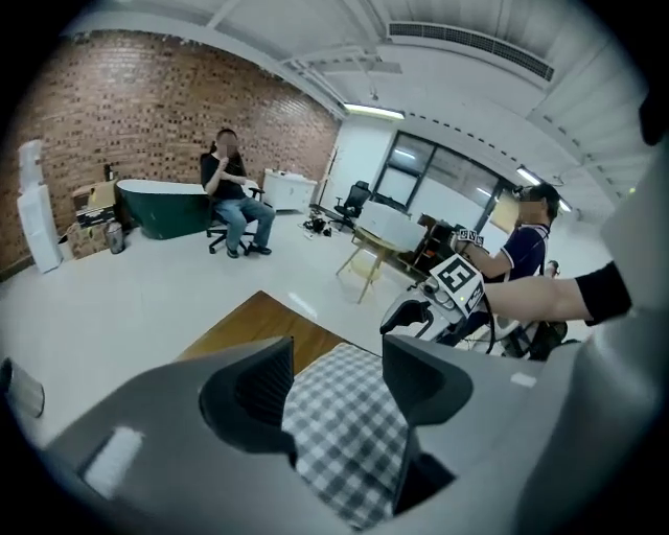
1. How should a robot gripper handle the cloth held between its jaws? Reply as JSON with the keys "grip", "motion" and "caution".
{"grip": "close firmly enough that the fabric doesn't slip", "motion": "lift and move it smoothly", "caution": "keep loose fabric from snagging on nearby things"}
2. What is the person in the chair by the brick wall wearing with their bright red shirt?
The shirt is black rather than red, and it is worn with blue jeans.
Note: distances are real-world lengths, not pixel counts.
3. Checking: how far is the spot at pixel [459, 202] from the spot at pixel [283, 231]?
4.38 metres
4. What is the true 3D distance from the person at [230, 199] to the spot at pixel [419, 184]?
4.32 metres
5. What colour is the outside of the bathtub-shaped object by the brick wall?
Dark green
